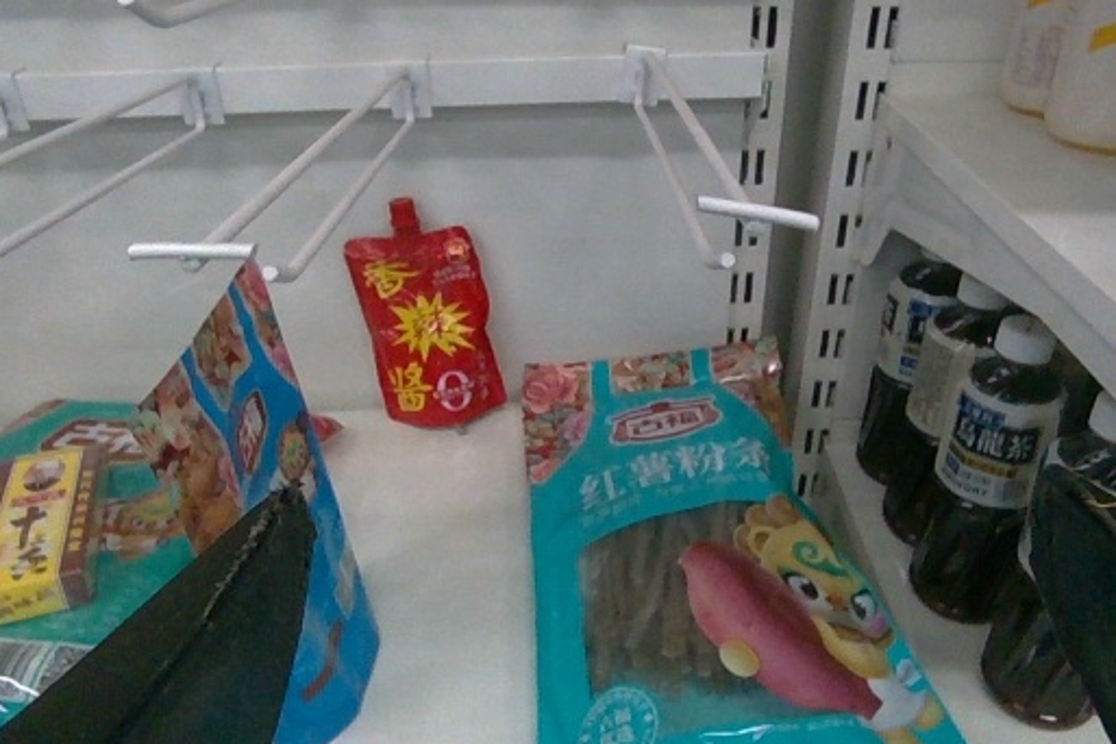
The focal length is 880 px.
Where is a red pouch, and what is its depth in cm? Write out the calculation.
Pixel: (425, 301)
Opposite edges: (396, 199), (457, 426)
Size in pixels = √((457 - 396)² + (426 - 199)²) = 235 px
Real size ≈ 17.8 cm
Depth = focal length · real size / size in pixels = 880 · 17.8 / 235 = 66.7 cm
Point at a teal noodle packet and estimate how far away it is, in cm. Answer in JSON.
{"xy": [729, 677], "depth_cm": 41.8}
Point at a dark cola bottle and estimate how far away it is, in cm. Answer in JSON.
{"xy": [927, 283], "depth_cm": 61.2}
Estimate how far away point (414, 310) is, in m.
0.640
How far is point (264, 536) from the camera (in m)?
0.087
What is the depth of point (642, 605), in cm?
47.0
